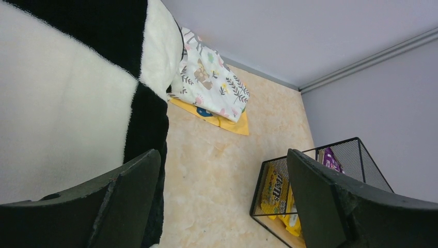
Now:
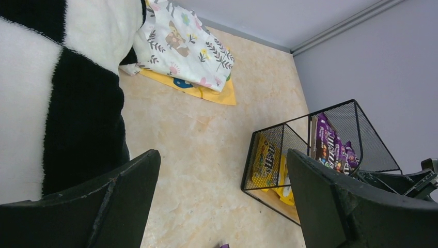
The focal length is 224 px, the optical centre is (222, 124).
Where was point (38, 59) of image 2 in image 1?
[125, 90]
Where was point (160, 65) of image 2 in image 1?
[188, 96]
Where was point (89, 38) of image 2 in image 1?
[153, 75]
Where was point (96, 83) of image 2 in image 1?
[155, 109]
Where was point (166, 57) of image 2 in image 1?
[193, 89]
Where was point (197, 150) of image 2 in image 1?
[212, 173]
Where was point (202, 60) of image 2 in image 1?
[222, 93]
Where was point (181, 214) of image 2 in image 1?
[195, 232]
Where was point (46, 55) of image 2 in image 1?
[129, 87]
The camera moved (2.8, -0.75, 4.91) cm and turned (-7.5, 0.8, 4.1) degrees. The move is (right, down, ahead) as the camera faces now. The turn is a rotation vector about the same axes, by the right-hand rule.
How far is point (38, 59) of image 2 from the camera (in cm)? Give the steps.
In image 1: (125, 90)
Lens distortion: small
With the camera's turn undone = (125, 90) rotated by (7.5, -0.8, -4.1) degrees = (115, 66)
Shift in x = 115 − 38 = 77 px
Pixels from centre = 115 − 222 = -107 px
Depth = (focal length × move right − pixels from centre × move ahead) / shift = (224 × 2.8 − (-107) × 4.91) / 77 = (627.2 − (-525.37)) / 77 = 1152.57 / 77 = 15.0 cm
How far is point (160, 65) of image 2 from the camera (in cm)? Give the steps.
In image 1: (188, 96)
Lens distortion: small
With the camera's turn undone = (188, 96) rotated by (7.5, -0.8, -4.1) degrees = (181, 68)
Shift in x = 181 − 160 = 21 px
Pixels from centre = 181 − 222 = -41 px
Depth = (focal length × move right − pixels from centre × move ahead) / shift = (224 × 2.8 − (-41) × 4.91) / 21 = (627.2 − (-201.31)) / 21 = 828.51 / 21 = 39.5 cm
